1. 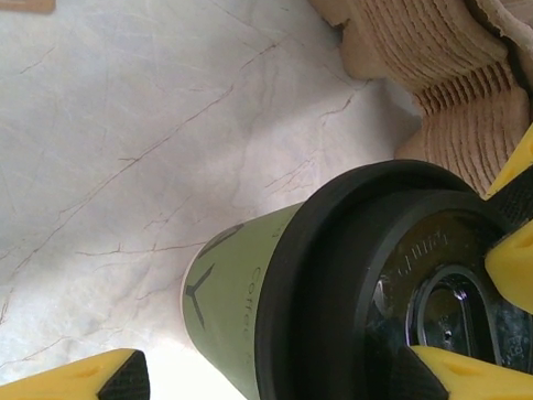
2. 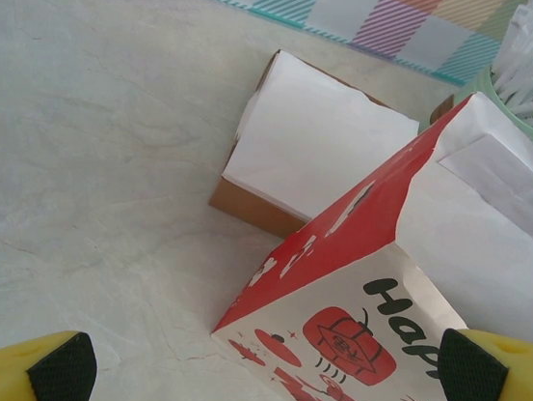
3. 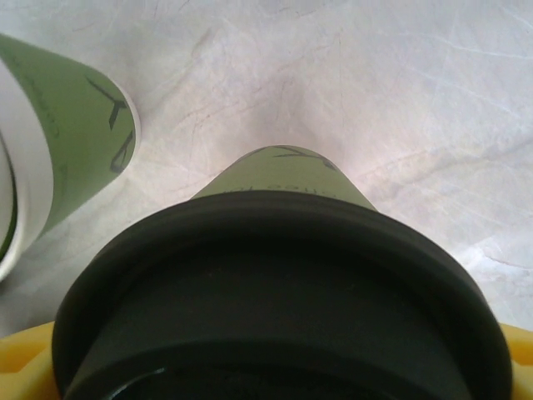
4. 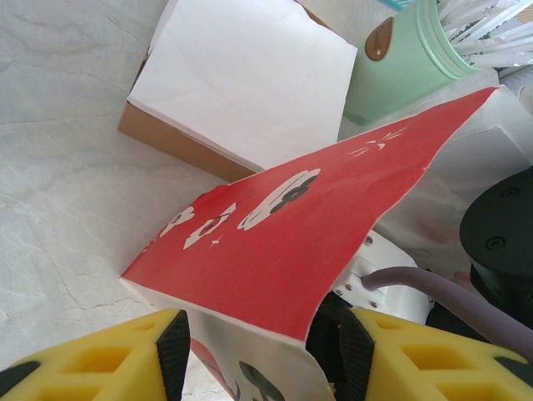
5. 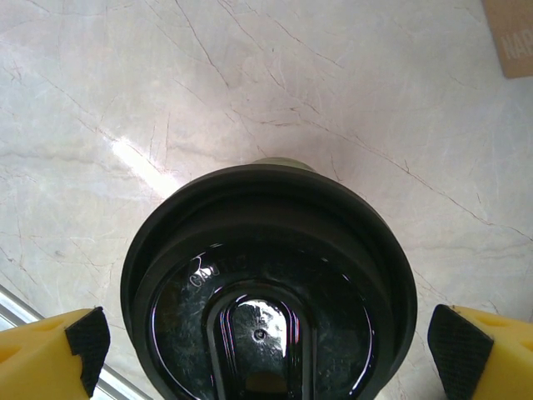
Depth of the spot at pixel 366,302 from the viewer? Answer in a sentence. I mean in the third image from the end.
The depth is 51 millimetres.
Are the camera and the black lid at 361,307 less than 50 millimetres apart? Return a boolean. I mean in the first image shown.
false
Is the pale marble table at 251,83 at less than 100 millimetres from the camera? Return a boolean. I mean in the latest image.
false
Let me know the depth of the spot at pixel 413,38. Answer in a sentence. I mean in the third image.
I'd estimate 166 millimetres.
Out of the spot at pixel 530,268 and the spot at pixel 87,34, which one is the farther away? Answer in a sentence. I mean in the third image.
My answer is the spot at pixel 530,268.
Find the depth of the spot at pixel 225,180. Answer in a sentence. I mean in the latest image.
The camera is 89 millimetres from the spot at pixel 225,180.
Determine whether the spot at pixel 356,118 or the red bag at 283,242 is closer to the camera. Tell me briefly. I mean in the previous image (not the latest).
The red bag at 283,242.
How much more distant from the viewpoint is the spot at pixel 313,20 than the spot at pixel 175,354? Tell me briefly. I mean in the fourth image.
285 millimetres farther.
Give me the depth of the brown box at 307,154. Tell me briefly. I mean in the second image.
Somewhere near 401 millimetres.
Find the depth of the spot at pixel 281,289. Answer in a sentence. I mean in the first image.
The camera is 92 millimetres from the spot at pixel 281,289.
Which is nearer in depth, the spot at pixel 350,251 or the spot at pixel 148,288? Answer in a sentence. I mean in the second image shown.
That would be the spot at pixel 350,251.
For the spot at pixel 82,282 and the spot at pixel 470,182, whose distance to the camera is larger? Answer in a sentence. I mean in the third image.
The spot at pixel 470,182 is more distant.
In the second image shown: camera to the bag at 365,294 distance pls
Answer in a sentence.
It's 148 millimetres away.
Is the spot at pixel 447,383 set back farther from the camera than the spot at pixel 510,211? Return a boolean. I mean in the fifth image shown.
false
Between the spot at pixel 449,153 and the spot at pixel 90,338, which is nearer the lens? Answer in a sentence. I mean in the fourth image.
It looks like the spot at pixel 90,338 is nearer.
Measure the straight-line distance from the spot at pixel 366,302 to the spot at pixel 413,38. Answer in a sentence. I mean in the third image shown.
My estimate is 164 millimetres.
